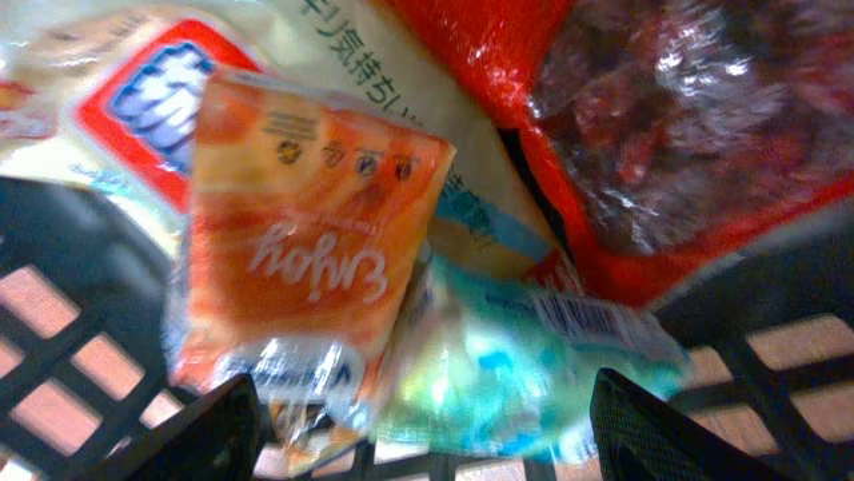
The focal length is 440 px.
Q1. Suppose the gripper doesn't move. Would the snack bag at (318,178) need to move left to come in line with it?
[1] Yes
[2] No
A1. [2]

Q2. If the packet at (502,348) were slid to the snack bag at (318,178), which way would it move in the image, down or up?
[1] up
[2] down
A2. [1]

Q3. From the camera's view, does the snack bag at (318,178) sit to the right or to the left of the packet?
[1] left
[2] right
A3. [1]

